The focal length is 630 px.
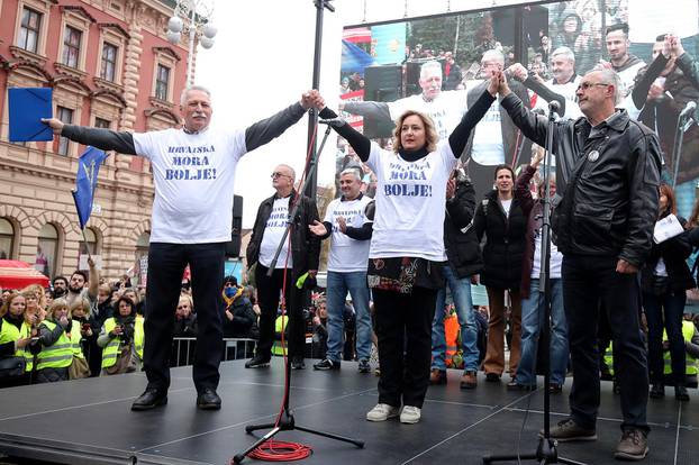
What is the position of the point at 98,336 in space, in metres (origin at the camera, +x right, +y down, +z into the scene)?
(-2.99, 1.24, 7.57)

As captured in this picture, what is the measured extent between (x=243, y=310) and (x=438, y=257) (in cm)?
551

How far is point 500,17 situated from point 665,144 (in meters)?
9.70

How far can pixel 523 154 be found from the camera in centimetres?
2669

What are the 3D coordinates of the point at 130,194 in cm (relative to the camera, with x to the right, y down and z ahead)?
(-961, -166, 2791)

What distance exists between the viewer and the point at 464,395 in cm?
482

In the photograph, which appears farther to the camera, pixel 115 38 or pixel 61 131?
pixel 115 38

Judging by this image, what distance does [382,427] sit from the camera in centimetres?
359

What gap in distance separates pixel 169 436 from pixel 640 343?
2419 mm

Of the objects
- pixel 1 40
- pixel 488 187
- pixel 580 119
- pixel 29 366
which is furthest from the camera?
pixel 488 187

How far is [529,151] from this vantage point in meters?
26.6

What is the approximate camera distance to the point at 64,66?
83.3 feet

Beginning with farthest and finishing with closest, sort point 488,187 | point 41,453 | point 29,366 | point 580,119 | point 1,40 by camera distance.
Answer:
point 488,187 → point 1,40 → point 29,366 → point 580,119 → point 41,453

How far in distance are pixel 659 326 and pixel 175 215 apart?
3.89 m

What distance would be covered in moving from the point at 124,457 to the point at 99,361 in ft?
16.8

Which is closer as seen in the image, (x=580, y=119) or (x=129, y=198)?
(x=580, y=119)

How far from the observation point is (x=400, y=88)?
3103cm

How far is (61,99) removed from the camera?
2527cm

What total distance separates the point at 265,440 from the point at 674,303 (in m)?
3.68

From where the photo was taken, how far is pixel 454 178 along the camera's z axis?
5113 millimetres

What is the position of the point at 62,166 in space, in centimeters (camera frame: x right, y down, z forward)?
(-1128, -258, 2494)

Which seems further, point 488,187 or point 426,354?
point 488,187

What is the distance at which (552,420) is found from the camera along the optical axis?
13.0ft
